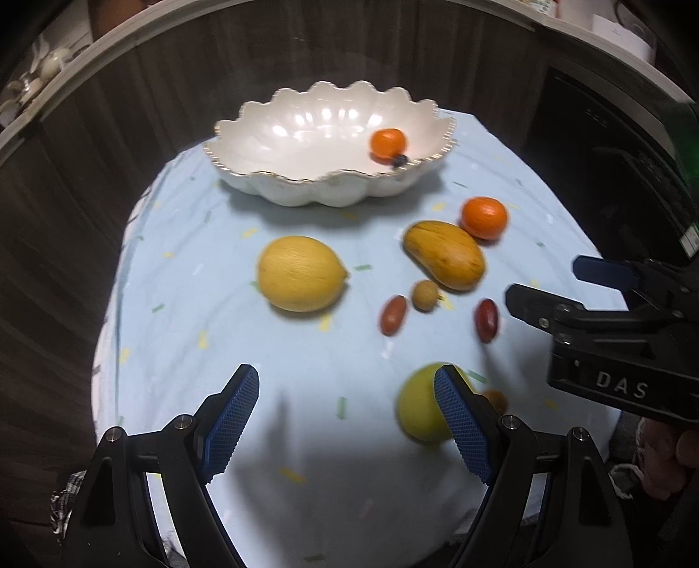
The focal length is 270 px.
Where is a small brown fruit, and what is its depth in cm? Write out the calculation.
Position in the image: (426, 292)
Edges: (421, 311), (429, 280)
Size in pixels = √((429 − 421)² + (311 − 280)²) = 32 px
Physical size ≈ 2.4 cm
Depth = focal length × physical size / size in pixels = 270 × 2.4 / 32 = 20.2 cm
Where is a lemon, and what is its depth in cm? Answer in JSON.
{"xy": [302, 275], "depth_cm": 16.7}
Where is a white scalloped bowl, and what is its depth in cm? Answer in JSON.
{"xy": [297, 148], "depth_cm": 32.2}
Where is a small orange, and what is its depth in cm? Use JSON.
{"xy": [484, 216], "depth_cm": 20.8}
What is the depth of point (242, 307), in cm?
20.3
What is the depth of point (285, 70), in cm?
40.4
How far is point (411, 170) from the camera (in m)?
0.196
